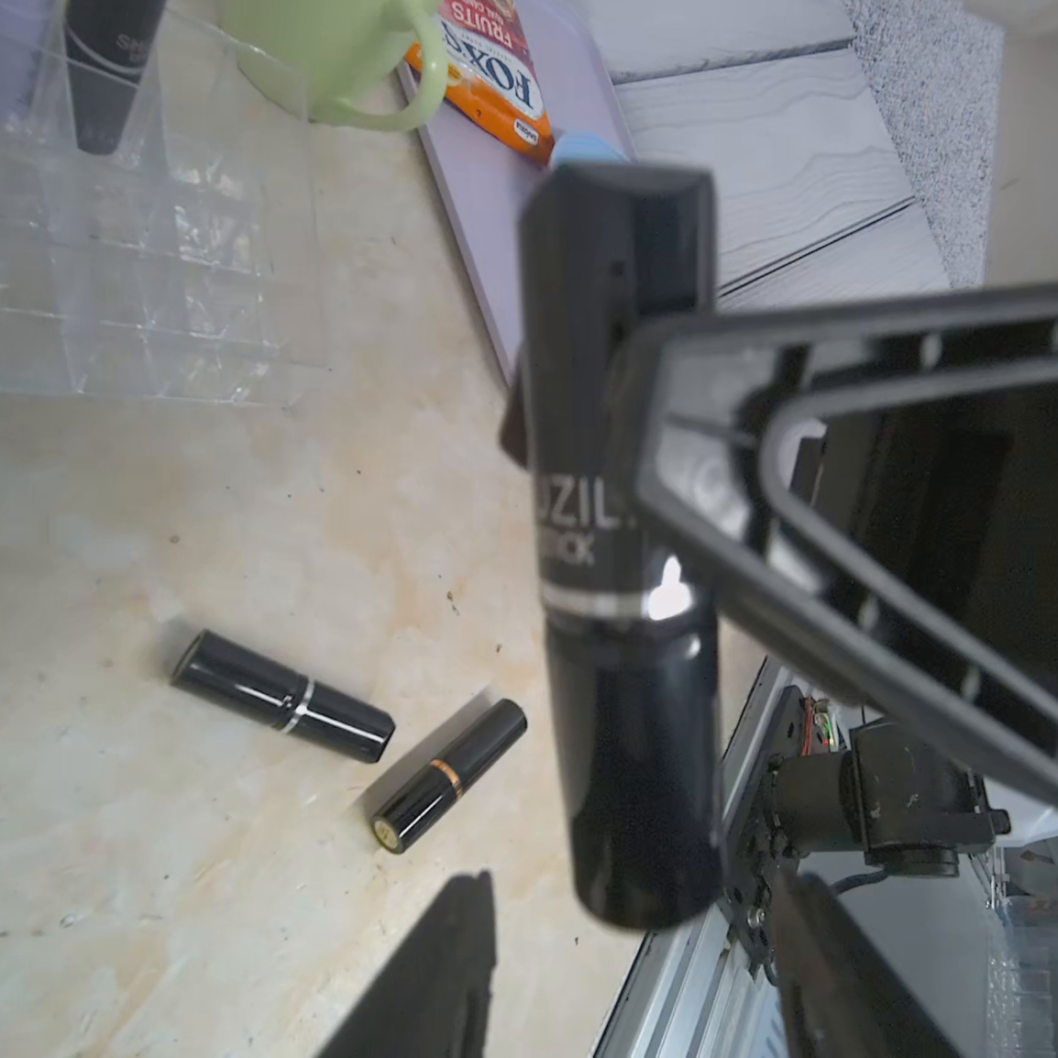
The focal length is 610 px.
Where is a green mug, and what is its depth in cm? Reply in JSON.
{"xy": [330, 16], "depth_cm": 26.7}
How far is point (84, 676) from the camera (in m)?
0.192
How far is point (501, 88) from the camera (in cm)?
41.0
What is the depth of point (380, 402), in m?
0.304
